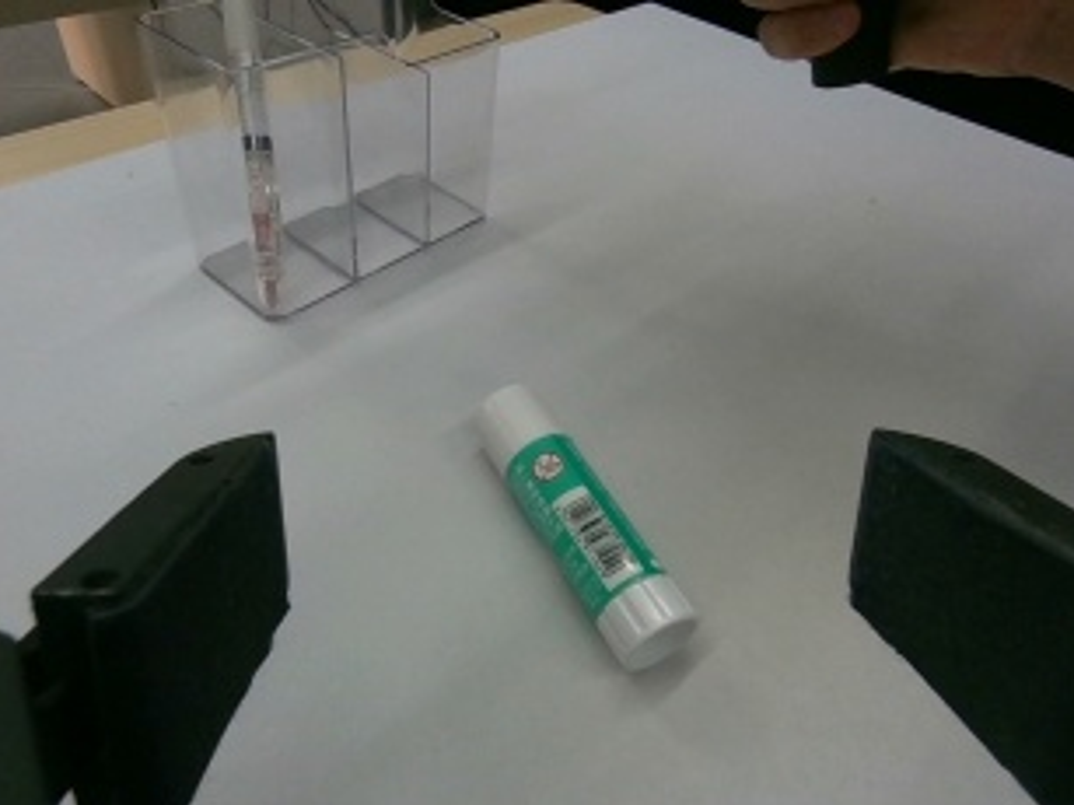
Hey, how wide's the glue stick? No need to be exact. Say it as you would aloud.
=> two centimetres
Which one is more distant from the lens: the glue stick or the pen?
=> the pen
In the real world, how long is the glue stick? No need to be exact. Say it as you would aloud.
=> ten centimetres
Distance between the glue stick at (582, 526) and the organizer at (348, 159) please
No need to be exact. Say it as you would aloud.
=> sixteen centimetres
